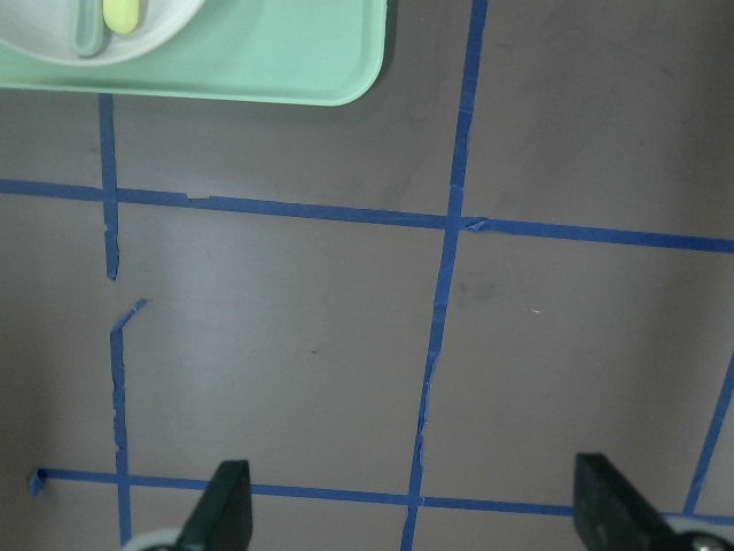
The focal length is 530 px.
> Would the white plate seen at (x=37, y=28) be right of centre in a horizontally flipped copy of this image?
Yes.
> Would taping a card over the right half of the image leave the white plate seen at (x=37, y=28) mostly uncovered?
Yes.
